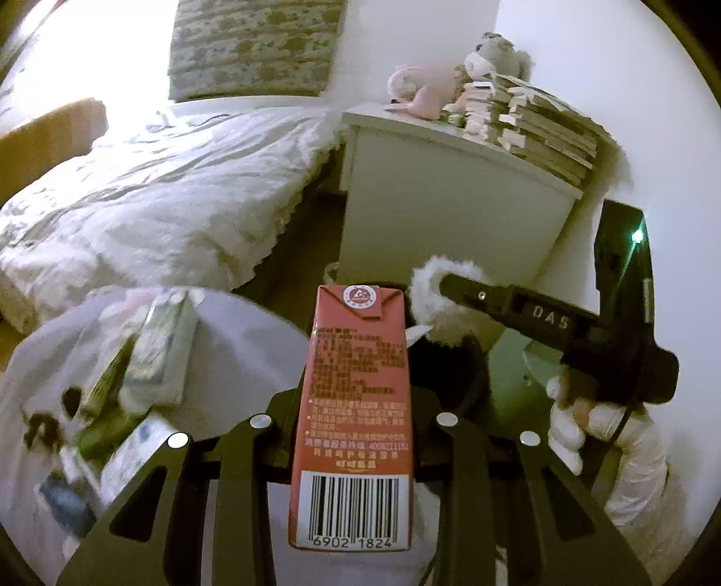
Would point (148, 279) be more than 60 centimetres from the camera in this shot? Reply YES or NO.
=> NO.
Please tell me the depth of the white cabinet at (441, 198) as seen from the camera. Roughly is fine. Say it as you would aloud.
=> Fifty-seven centimetres.
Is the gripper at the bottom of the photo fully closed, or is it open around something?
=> It is open around something, with its jaws held apart by the object between them.
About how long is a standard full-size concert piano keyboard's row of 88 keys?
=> It is about 1.2 metres, or roughly 4 feet, long.
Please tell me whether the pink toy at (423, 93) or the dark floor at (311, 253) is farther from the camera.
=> The dark floor.
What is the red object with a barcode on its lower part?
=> A drink carton
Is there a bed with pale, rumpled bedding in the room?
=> Yes, there is a bed with pale, rumpled bedding at the back left.
